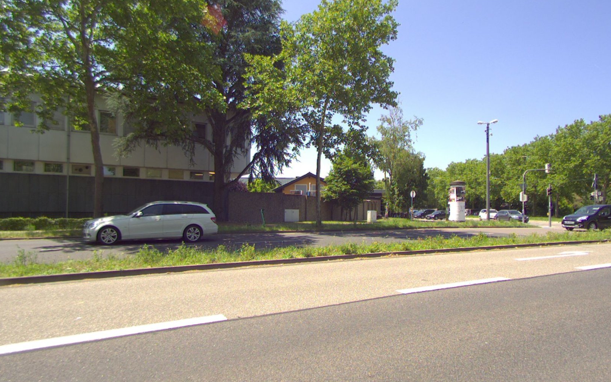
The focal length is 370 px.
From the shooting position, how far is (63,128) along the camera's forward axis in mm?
23051

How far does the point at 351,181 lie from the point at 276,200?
994cm

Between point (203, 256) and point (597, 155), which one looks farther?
point (597, 155)

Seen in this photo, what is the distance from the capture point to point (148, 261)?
7.88 m

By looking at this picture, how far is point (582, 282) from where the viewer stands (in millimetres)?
7182

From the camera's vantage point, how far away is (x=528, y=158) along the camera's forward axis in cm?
7230

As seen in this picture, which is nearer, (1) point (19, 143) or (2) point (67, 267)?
(2) point (67, 267)

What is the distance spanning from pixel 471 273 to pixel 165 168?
2336 centimetres

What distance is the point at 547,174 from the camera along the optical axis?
68363 mm

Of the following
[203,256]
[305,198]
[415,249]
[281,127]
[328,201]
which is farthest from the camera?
[328,201]

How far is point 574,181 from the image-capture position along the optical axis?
66.1m

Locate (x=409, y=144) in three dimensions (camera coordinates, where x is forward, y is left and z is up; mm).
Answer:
(41157, -11420, 4833)

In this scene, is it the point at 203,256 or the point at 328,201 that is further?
the point at 328,201

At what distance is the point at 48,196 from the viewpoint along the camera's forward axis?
75.2 ft

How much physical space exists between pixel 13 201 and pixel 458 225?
27433 mm

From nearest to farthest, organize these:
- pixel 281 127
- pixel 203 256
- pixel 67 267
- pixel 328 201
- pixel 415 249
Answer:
pixel 67 267 < pixel 203 256 < pixel 415 249 < pixel 281 127 < pixel 328 201

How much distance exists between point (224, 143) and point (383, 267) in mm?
22102

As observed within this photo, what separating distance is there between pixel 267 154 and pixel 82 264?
18639 mm

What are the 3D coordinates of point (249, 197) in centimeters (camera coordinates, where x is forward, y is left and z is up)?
(2986, 457, -49)

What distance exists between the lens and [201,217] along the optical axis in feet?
44.8

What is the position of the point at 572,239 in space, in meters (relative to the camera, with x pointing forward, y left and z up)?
(15.88, -11.25, -1.97)

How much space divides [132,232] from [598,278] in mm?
12825

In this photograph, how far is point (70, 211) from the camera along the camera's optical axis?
23548mm
